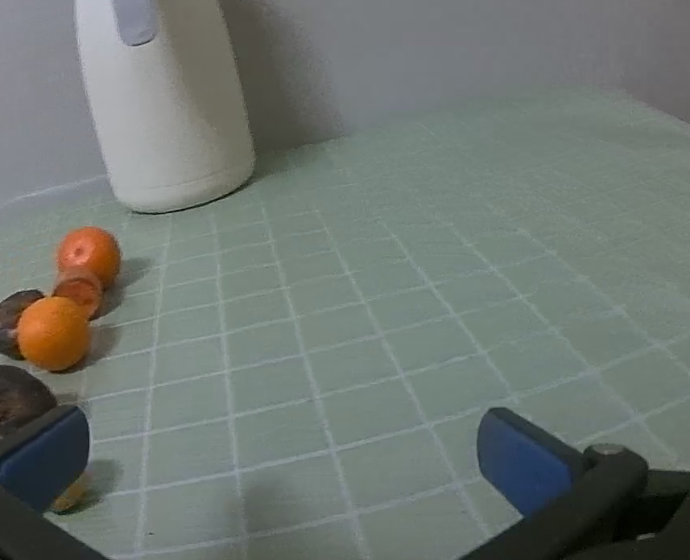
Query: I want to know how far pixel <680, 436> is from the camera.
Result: 183 mm
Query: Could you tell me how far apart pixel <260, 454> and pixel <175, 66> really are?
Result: 306 mm
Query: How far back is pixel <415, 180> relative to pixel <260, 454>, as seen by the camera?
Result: 231 mm
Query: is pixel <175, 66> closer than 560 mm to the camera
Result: yep
